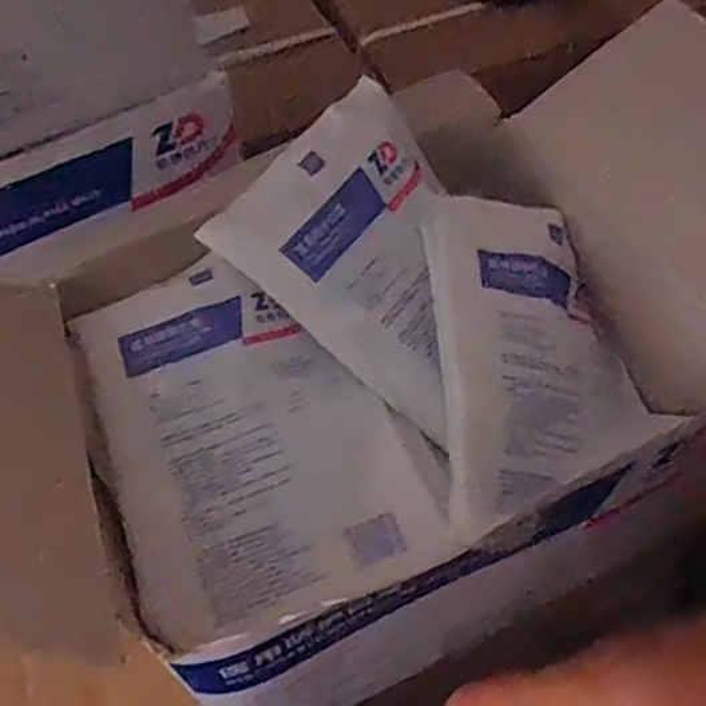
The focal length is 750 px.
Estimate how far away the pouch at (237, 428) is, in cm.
34.1
